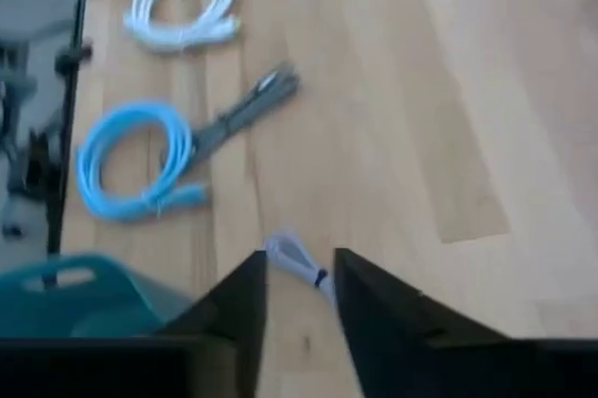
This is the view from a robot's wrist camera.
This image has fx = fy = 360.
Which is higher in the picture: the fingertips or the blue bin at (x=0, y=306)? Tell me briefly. The fingertips are higher in the picture.
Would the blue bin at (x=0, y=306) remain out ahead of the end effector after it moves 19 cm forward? no
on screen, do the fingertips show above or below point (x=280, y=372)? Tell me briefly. The fingertips appear above point (x=280, y=372) in the image.
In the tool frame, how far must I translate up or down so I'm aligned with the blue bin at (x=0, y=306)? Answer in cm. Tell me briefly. Shift 11.5 cm down.
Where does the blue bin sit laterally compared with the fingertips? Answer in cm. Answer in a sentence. With respect to the gripper tips, the lateral displacement of the blue bin is 21.3 cm to the left.
